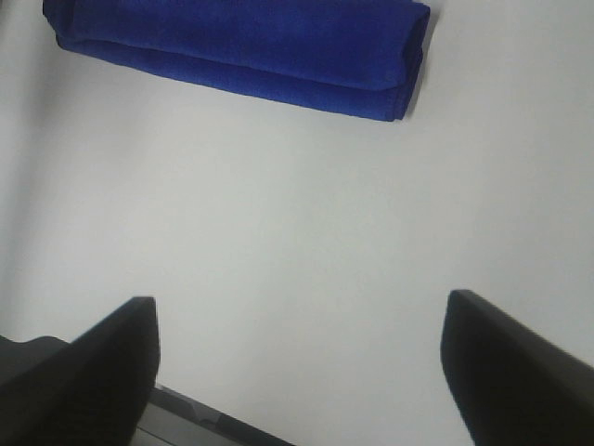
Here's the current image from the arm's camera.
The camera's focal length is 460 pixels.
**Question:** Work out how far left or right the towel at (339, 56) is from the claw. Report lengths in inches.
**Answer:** Right 1.4 inches.

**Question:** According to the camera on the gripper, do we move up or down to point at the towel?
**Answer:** Up.

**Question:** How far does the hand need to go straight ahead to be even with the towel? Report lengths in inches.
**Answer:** ~9.9 inches.

